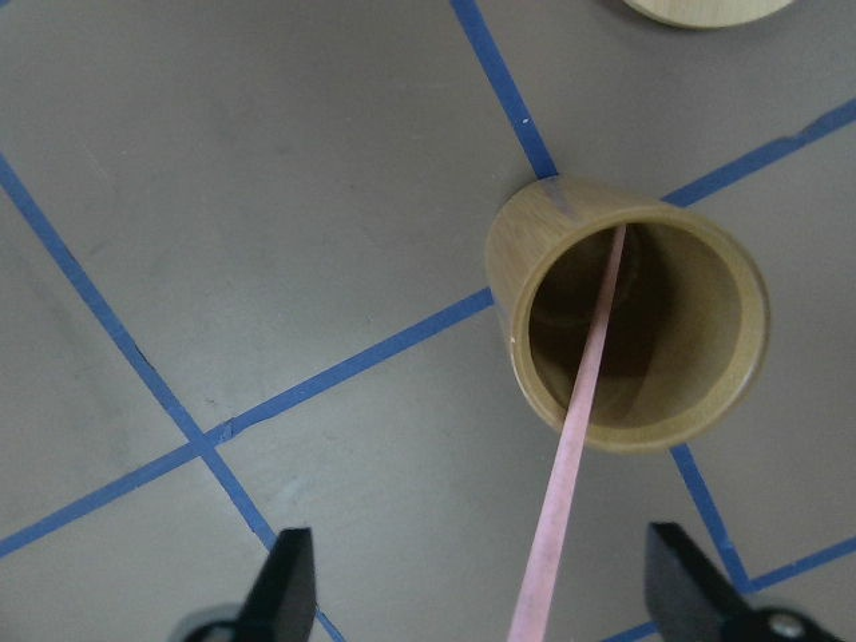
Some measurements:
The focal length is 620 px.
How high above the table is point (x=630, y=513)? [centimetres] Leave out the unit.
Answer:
0.0
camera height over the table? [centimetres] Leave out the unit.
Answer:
31.4
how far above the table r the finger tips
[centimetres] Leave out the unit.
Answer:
17.9
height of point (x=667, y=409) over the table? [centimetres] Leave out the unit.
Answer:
11.5
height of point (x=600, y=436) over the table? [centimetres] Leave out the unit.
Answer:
12.6
